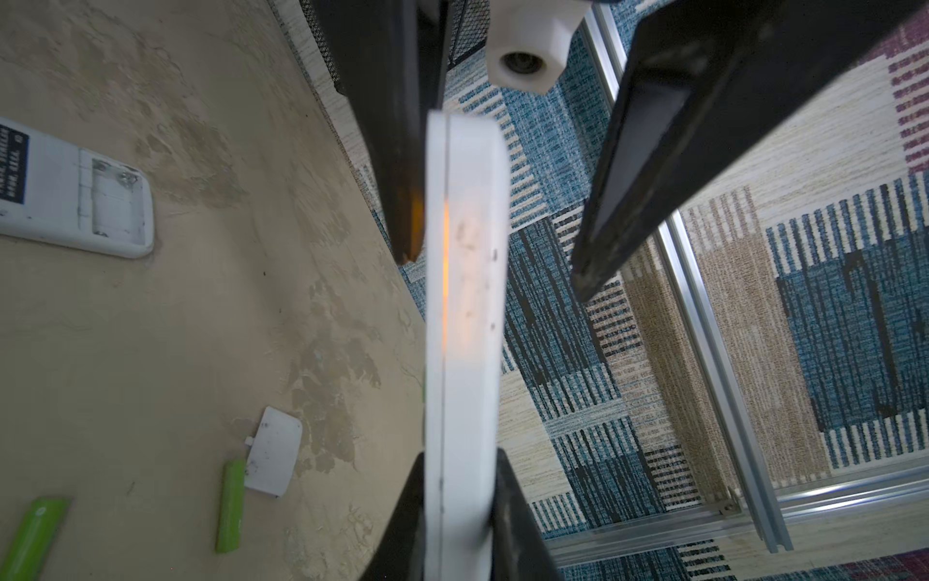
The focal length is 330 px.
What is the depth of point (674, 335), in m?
0.53
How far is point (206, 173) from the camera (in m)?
0.26
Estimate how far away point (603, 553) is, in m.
0.61
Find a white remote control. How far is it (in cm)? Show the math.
Location: (465, 301)
Edge pixels: (426, 345), (501, 346)
Span in the image = √((501 - 426)² + (346 - 345)²) = 75 px
Actual span ≈ 1.4 cm
Distance = focal length × actual span / span in the image = 330 × 1.4 / 75 = 6.2 cm
